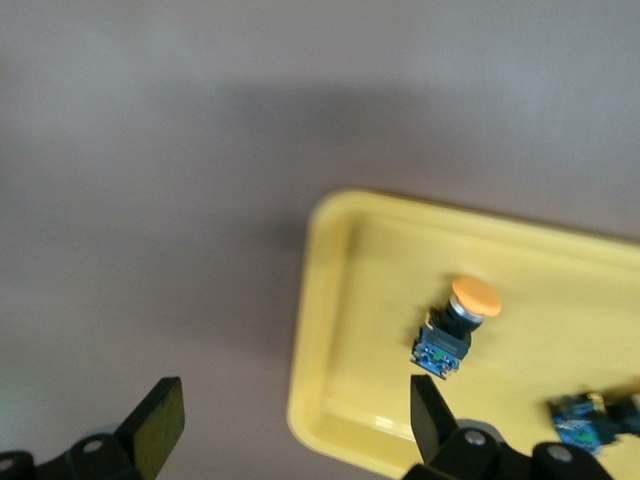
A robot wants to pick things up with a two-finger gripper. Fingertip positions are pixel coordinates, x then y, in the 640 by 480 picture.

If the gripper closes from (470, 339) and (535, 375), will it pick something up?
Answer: No

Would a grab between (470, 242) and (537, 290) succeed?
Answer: No

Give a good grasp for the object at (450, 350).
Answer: [[418, 302], [480, 340]]

